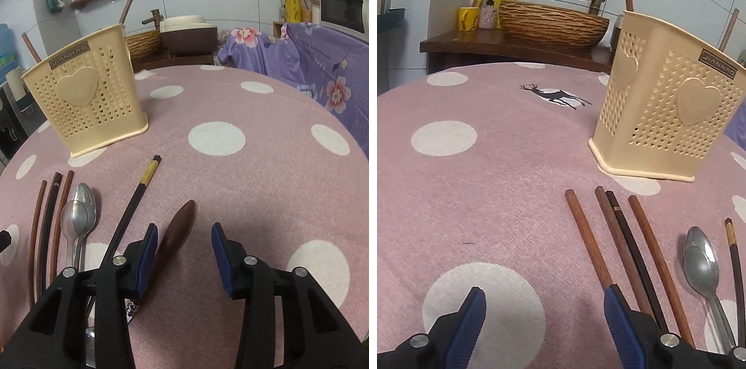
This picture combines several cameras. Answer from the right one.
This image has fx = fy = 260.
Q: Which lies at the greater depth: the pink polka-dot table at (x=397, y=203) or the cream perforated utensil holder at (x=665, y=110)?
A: cream perforated utensil holder
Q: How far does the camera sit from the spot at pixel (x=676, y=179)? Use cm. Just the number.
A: 27.9
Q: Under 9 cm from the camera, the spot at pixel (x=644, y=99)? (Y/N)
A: N
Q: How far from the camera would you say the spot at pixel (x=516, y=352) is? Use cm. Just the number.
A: 11.1
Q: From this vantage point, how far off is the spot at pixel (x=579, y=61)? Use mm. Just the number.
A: 712
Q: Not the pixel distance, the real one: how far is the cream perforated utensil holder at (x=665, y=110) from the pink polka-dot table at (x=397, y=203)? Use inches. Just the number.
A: 9.3
